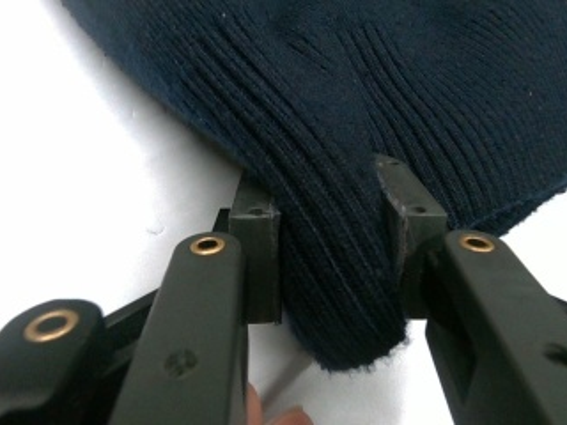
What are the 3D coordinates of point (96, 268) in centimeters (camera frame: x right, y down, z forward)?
(-4.9, 1.5, 10.3)

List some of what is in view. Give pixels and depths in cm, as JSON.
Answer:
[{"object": "ribbed cloth", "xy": [420, 80], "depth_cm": 12.4}]

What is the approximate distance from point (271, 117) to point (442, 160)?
5.5 centimetres

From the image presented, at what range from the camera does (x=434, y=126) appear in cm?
11.6

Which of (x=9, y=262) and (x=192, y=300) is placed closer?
(x=192, y=300)

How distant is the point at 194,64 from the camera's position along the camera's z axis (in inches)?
3.90

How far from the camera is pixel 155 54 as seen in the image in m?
0.102

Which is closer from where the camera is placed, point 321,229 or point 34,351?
point 34,351

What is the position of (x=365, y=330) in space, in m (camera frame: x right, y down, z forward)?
(0.019, 0.028, 0.089)

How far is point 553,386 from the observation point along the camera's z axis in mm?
46

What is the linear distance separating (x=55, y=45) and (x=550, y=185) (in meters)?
0.183

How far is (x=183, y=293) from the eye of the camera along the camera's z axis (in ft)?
0.212

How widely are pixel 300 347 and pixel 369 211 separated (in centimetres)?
4.0

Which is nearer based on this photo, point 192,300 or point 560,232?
point 192,300

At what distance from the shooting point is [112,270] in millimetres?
104

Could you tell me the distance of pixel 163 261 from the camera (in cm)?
10.8

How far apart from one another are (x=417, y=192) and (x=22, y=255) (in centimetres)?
10.1

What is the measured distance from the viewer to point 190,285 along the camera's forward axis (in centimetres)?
6.6
